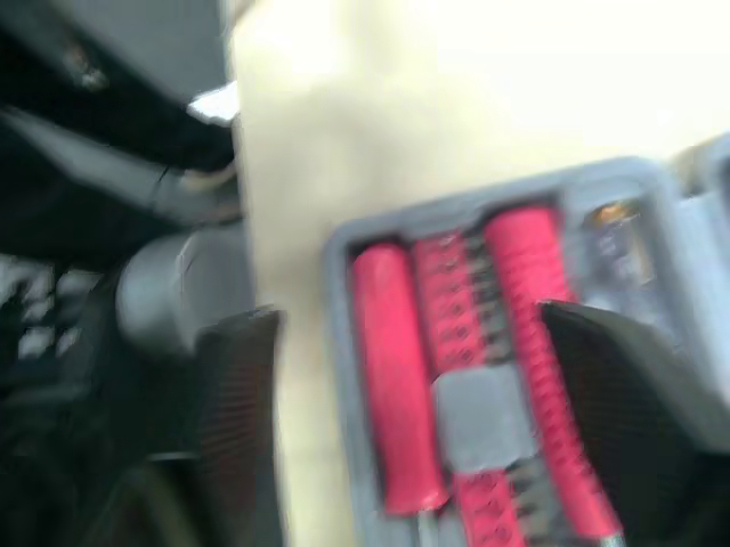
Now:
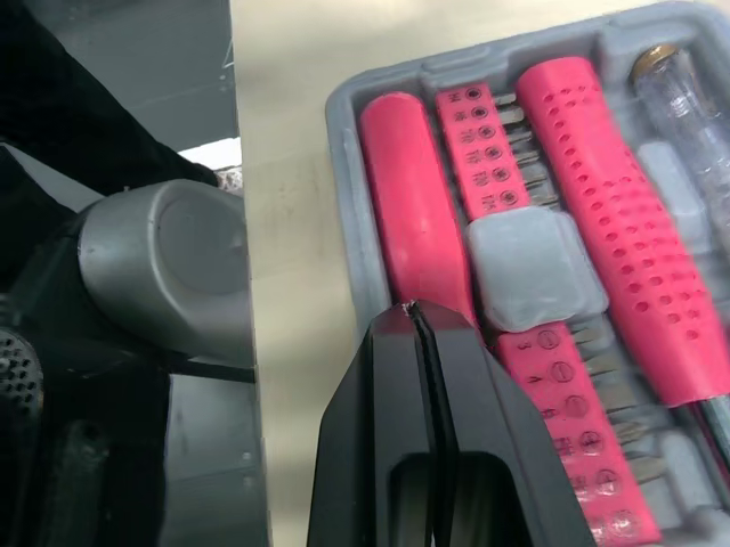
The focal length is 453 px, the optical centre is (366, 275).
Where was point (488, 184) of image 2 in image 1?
[451, 340]
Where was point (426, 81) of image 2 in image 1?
[406, 232]
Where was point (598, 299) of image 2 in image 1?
[529, 450]
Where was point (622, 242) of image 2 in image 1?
[552, 404]
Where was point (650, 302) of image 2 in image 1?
[567, 458]
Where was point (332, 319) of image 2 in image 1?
[328, 438]
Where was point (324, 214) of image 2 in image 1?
[321, 342]
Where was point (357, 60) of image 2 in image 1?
[348, 178]
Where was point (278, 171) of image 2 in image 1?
[282, 295]
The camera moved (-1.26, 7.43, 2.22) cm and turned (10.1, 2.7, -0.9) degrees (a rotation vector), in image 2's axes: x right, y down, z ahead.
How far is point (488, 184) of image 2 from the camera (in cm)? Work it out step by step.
Same point in image 1: (451, 340)
Lens distortion: small
Corrected for the turn = (451, 340) rotated by (-10.1, -2.7, 0.9) degrees = (430, 425)
Parallax in y = 425 − 184 = 241 px
Pixels from centre = 425 − 275 = 150 px
Depth = (focal length × move down − pixels from centre × move ahead) / parallax = (453 × 7.43 − 150 × 2.22) / 241 = (3365.79 − 333) / 241 = 3032.79 / 241 = 12.6 cm
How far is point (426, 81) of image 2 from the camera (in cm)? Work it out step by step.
Same point in image 1: (406, 232)
Lens distortion: small
Corrected for the turn = (406, 232) rotated by (-10.1, -2.7, 0.9) degrees = (385, 313)
Parallax in y = 313 − 81 = 232 px
Pixels from centre = 313 − 275 = 38 px
Depth = (focal length × move down − pixels from centre × move ahead) / parallax = (453 × 7.43 − 38 × 2.22) / 232 = (3365.79 − 84.36) / 232 = 3281.43 / 232 = 14.1 cm
